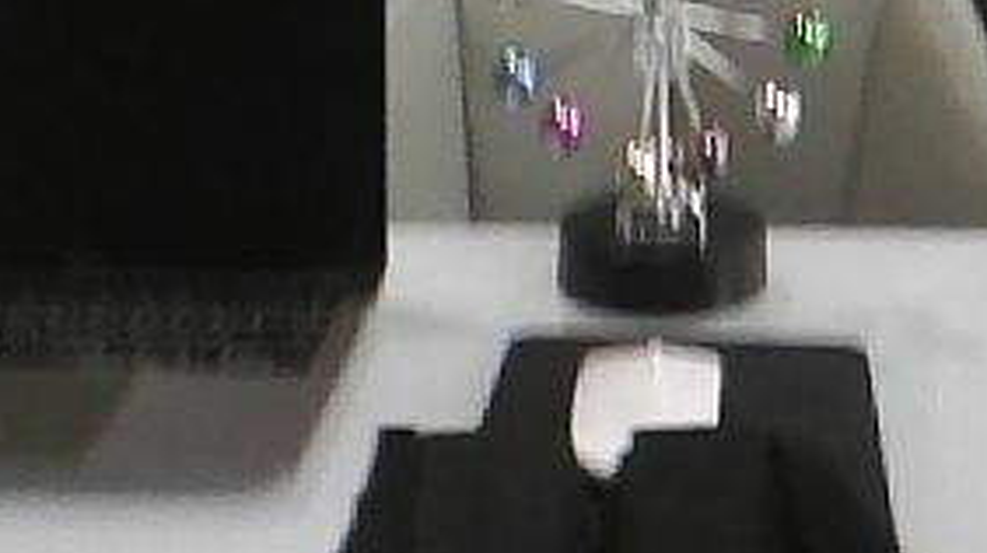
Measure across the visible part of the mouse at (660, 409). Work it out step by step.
Actual size ≈ 5.6 cm
Edges: (572, 409), (719, 409)
Size in pixels = 719 - 572 = 147 px
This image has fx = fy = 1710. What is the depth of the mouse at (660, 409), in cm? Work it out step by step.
Distance from the camera = focal length * actual size / size in pixels = 1710 * 5.6 / 147 = 65.1 cm
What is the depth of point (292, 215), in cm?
83.7
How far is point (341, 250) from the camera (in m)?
0.836
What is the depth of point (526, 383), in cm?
72.4
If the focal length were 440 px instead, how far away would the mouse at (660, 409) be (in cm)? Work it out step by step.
Distance from the camera = focal length * actual size / size in pixels = 440 * 5.6 / 147 = 16.8 cm
